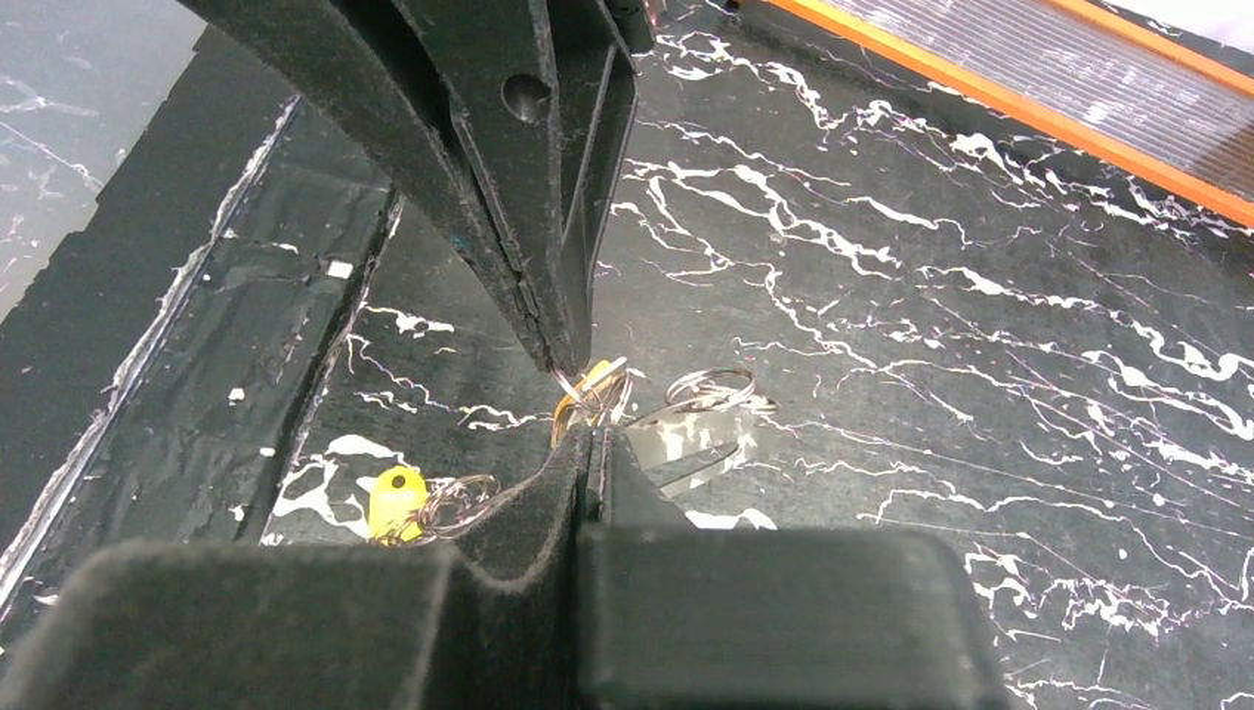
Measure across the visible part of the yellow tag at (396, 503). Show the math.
Physical span ≈ 2.1 cm
Edges: (370, 502), (422, 504)
Span in the image = √((422 − 370)² + (504 − 502)²) = 52 px
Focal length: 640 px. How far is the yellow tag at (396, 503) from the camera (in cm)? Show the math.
Distance from the camera = focal length × physical span ÷ span in the image = 640 × 2.1 ÷ 52 = 25.8 cm
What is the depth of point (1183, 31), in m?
0.61
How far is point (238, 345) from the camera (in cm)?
28.3
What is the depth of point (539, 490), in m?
0.10
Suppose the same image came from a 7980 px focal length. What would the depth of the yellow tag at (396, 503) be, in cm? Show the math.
Distance from the camera = focal length × physical span ÷ span in the image = 7980 × 2.1 ÷ 52 = 322.3 cm
